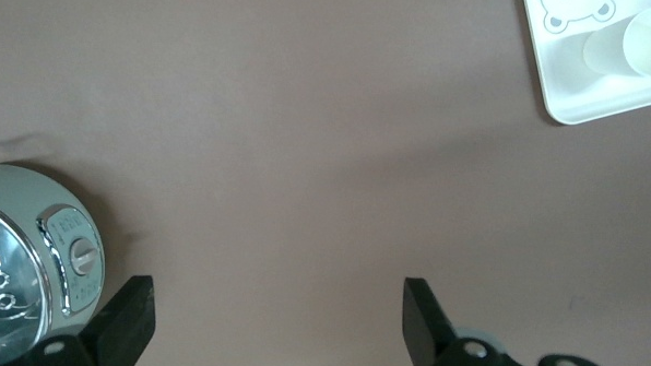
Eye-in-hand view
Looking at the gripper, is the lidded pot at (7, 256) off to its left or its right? Left, I think.
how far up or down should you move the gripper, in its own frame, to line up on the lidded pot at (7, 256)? Shift 0.094 m down.
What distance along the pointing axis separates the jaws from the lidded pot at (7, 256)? 0.297 m forward.
